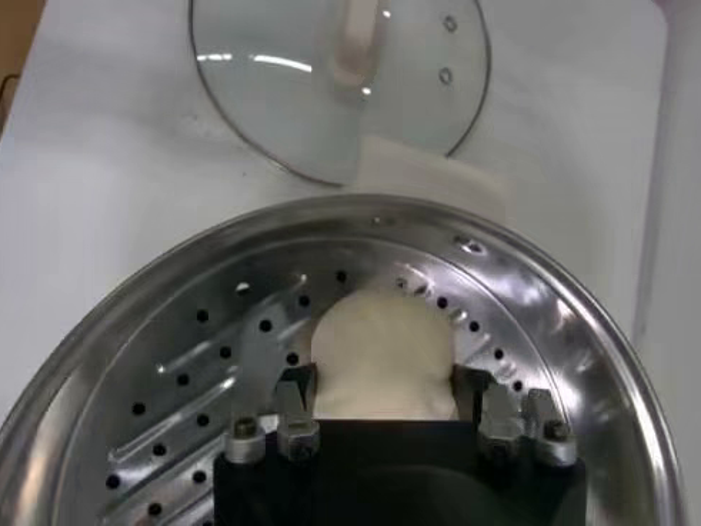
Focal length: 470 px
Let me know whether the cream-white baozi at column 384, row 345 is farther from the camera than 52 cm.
no

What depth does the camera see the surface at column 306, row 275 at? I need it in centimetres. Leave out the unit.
25.2

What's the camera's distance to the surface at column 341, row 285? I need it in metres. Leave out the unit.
0.266

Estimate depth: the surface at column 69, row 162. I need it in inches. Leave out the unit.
14.9

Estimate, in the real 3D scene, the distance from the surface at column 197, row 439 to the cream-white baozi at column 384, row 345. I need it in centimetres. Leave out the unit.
10.7

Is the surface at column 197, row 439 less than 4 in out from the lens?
no

